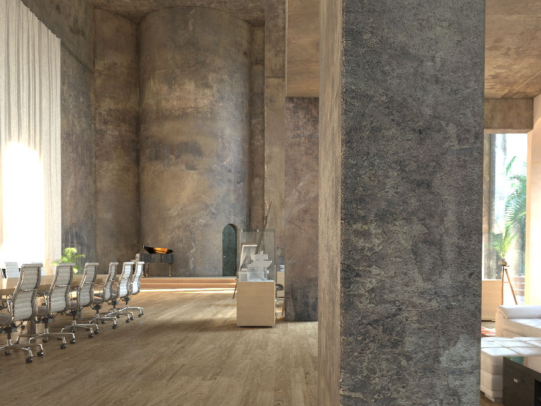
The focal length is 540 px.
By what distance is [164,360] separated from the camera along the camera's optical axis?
5602mm

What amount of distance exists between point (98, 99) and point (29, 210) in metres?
8.23

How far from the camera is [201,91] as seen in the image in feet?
77.3

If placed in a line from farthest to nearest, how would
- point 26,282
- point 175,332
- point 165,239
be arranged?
1. point 165,239
2. point 175,332
3. point 26,282

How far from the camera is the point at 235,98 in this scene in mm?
24301

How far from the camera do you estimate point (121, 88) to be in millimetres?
24565

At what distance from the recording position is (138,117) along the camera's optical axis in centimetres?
2532

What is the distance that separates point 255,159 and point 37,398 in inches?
843

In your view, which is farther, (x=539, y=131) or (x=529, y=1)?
(x=539, y=131)

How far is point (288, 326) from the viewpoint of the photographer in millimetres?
8498

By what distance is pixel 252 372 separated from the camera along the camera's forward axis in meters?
4.99

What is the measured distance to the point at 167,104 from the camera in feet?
77.5

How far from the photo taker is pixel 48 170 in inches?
726

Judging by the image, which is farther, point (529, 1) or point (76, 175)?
point (76, 175)

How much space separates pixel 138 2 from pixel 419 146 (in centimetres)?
2405

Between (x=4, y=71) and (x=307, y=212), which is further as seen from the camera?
(x=4, y=71)

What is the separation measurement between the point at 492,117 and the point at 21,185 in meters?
13.2

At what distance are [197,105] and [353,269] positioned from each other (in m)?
22.4

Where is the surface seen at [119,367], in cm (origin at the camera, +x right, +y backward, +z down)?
(-150, -524, 162)

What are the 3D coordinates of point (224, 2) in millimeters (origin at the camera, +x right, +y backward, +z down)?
(-1864, -23548, -8092)

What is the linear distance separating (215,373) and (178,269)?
18196 mm

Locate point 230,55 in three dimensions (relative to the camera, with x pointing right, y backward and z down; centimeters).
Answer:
(-171, -2428, -623)

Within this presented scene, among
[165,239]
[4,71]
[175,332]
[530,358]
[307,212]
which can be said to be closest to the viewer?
[530,358]
